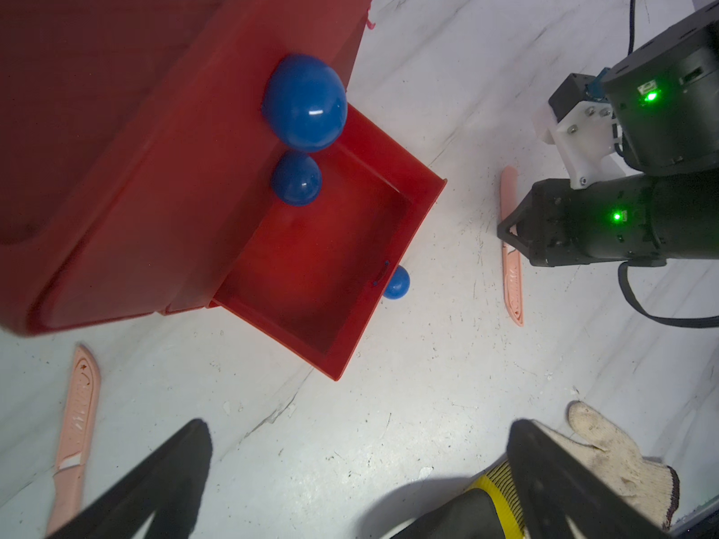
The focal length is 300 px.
Give the 3D distance separating the point at x=235, y=348 and the point at x=653, y=81.
Answer:
32.6 centimeters
Camera distance of the point at x=288, y=463?
Answer:
27.7 centimeters
If I'm looking through this camera, how far away is the point at x=707, y=311?
Answer:
40.7 centimeters
Please estimate how far the point at x=707, y=311 lies from the point at x=116, y=45.
Answer:
63.9 centimeters
nearer the camera? the point at x=235, y=348 or the point at x=653, y=81
Answer:
the point at x=653, y=81
How far off is the point at x=139, y=212 from the point at x=288, y=463?
Answer:
26.8 centimeters
